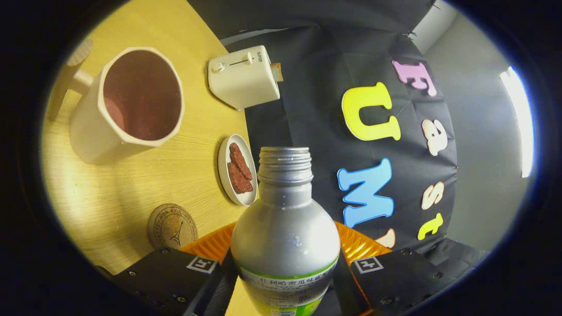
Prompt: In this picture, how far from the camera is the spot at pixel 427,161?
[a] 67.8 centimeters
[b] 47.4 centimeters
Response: a

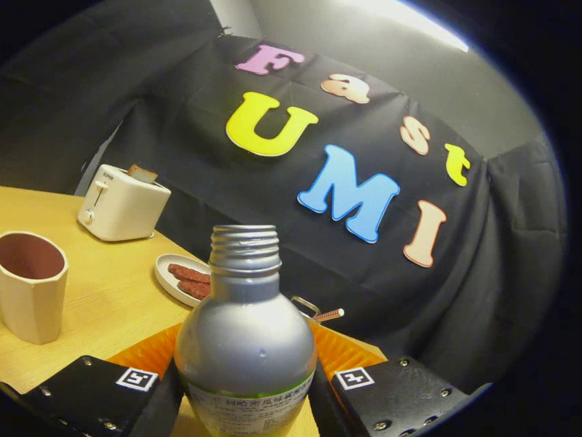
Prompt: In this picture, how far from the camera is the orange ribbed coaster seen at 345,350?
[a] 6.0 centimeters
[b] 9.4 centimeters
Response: b

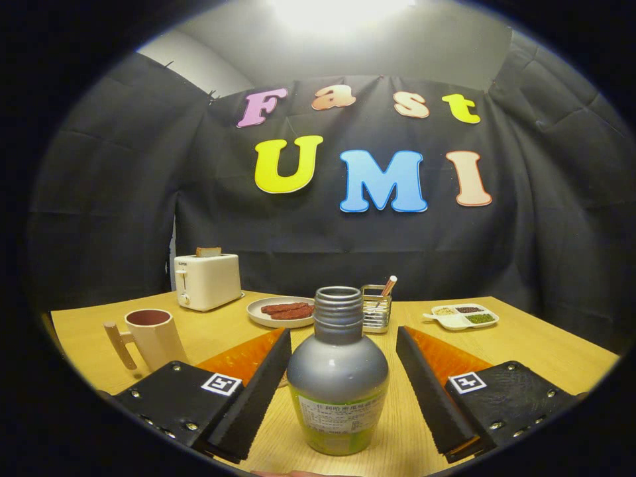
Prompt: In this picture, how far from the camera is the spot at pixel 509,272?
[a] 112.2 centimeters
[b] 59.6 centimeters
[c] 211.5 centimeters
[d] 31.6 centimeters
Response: b

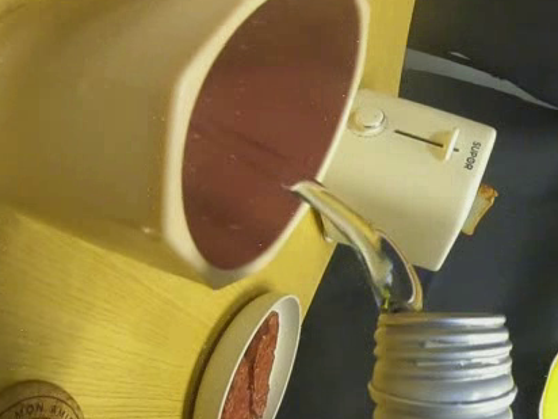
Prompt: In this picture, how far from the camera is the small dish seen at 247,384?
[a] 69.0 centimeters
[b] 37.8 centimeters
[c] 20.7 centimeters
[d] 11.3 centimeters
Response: b

